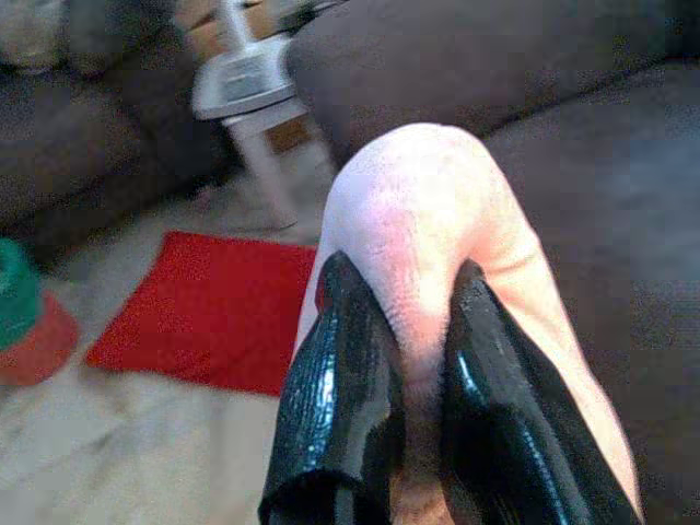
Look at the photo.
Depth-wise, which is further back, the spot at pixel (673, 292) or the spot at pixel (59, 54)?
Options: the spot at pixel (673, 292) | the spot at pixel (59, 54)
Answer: the spot at pixel (59, 54)
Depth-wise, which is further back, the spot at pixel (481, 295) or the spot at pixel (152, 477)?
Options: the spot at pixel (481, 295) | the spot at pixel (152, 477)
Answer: the spot at pixel (152, 477)
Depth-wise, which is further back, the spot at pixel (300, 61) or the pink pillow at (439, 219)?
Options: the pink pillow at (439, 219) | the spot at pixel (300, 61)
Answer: the spot at pixel (300, 61)
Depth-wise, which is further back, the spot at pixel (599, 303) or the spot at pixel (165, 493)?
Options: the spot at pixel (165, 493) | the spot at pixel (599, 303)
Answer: the spot at pixel (165, 493)
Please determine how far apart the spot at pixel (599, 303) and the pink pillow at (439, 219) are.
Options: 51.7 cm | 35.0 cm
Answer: 35.0 cm
